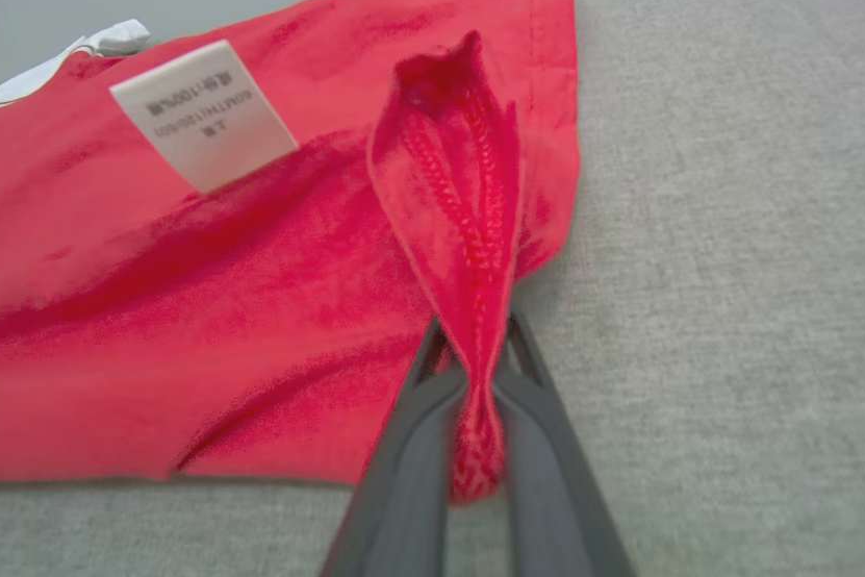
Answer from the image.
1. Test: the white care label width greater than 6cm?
No
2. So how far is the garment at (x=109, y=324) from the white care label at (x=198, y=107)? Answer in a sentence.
It's about 6.9cm.
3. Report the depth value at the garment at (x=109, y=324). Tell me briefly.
About 14.6cm from the camera.
